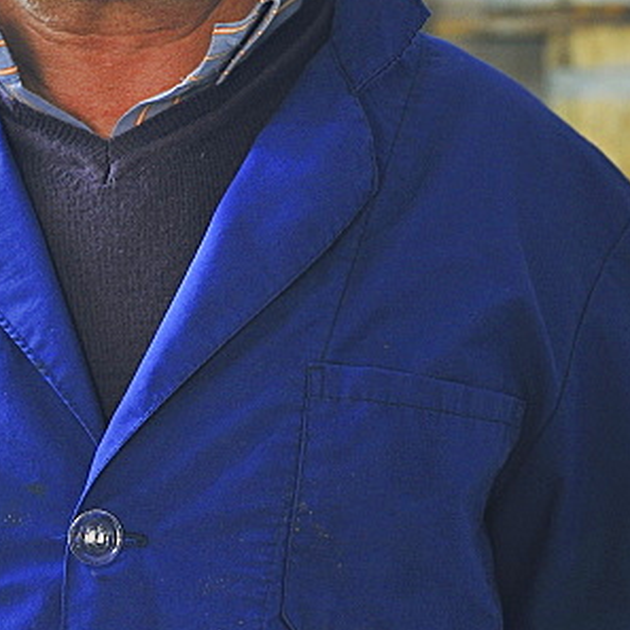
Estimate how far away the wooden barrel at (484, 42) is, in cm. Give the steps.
Edge pixels: (434, 10), (547, 78)
Real span ≈ 29.8 cm
Apparent span = √((547 - 434)² + (78 - 10)²) = 132 px
Focal length ≈ 1620 px
Depth = focal length · real span / apparent span = 1620 · 29.8 / 132 = 365.7 cm
